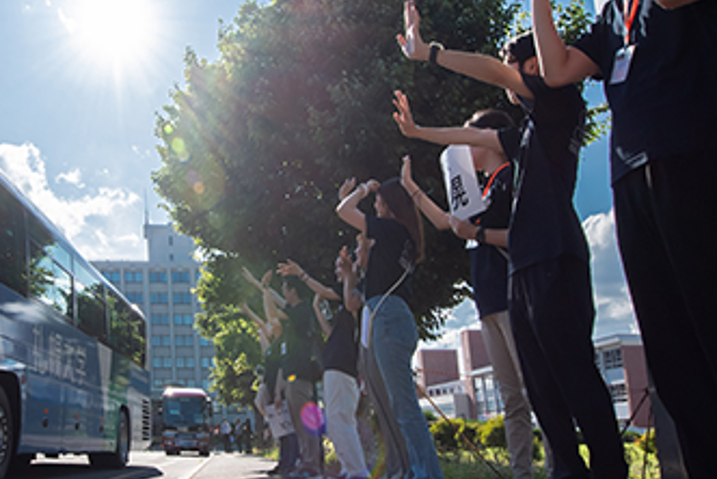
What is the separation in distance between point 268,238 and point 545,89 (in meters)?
12.1

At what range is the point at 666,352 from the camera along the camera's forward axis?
306 cm

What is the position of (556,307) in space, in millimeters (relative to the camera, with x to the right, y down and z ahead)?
(816, 273, 3766)

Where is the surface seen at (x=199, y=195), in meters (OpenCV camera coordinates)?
(-3.18, -0.89, 16.90)

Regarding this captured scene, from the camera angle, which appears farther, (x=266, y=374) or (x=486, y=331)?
(x=266, y=374)

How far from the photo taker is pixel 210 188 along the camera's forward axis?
53.3 ft

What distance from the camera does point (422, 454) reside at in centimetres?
546

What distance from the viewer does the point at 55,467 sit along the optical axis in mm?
13780

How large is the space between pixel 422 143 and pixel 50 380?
23.2 ft

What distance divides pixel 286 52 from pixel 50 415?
773 cm

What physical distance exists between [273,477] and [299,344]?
89.7 inches

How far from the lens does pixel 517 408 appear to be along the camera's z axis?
230 inches

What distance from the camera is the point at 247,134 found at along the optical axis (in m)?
15.6

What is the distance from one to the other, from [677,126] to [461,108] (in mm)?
11816

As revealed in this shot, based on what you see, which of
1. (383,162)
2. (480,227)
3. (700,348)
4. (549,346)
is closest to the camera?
(700,348)

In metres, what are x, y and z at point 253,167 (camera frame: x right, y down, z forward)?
(-1.89, -1.31, 15.26)

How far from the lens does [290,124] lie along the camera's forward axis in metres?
14.9

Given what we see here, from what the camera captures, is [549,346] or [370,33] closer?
[549,346]

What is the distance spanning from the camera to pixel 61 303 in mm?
11391

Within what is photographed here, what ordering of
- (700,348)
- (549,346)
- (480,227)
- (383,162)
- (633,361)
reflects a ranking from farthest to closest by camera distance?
(633,361) > (383,162) > (480,227) > (549,346) > (700,348)

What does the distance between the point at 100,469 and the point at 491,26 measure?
10.0 metres

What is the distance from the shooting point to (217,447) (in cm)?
6487

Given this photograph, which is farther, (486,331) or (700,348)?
(486,331)
